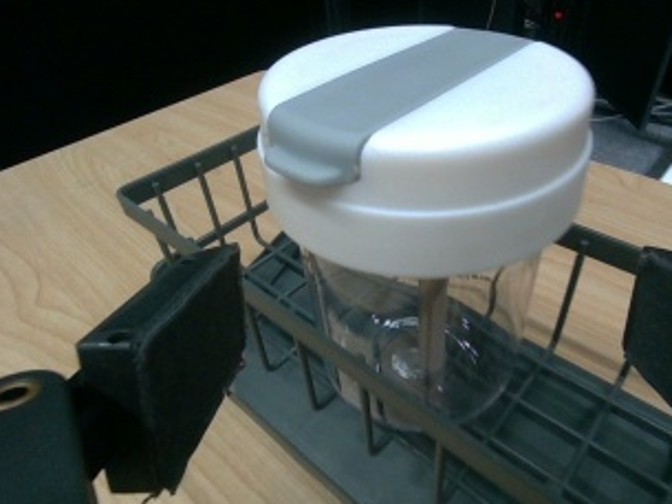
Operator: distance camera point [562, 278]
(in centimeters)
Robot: approx. 27.6 centimeters
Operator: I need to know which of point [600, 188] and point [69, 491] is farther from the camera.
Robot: point [600, 188]
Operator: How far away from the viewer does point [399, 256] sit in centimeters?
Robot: approx. 9.6 centimeters
